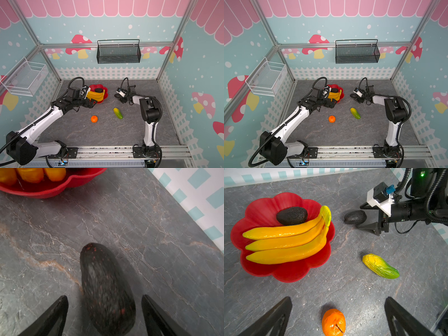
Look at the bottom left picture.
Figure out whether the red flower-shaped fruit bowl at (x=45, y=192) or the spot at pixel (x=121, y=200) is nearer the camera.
The red flower-shaped fruit bowl at (x=45, y=192) is closest.
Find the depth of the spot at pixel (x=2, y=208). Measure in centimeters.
Looks like 12.2 centimeters.
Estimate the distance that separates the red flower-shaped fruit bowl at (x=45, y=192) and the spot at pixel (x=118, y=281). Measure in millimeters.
About 115 millimeters.
